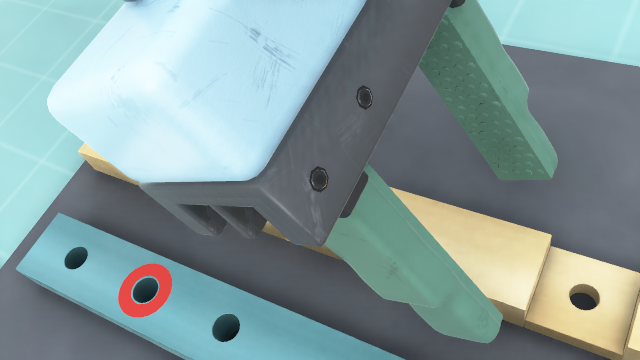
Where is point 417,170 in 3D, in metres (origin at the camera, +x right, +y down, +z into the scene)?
(0.042, -0.004, 0.255)

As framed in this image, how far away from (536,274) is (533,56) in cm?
11.8

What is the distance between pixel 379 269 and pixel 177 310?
0.103 meters

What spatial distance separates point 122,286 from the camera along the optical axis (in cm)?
23.8

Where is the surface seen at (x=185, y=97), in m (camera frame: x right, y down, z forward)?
(-0.021, -0.013, 0.092)

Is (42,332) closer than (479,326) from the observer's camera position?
No

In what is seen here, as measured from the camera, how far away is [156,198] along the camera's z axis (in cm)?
13.6

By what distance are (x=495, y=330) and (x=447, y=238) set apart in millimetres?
47

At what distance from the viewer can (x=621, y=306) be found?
19.6 cm

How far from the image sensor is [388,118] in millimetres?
125

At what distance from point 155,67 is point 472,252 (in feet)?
0.493

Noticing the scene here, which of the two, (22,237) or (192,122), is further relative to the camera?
(22,237)

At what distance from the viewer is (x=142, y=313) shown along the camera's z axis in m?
0.229

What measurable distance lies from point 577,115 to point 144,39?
20.7 cm

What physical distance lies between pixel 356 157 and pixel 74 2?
1.157 ft

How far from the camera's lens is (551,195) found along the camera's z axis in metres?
0.233

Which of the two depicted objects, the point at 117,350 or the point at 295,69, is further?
the point at 117,350

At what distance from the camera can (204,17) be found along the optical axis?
95 millimetres

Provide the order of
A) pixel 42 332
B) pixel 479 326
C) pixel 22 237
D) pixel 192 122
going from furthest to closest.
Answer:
pixel 22 237, pixel 42 332, pixel 479 326, pixel 192 122

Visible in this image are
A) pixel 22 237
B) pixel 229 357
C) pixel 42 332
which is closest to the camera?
pixel 229 357

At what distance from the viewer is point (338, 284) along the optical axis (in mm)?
234

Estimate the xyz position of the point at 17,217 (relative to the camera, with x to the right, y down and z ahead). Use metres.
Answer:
(-0.154, 0.019, 0.304)

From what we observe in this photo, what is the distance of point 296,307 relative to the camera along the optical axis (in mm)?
233
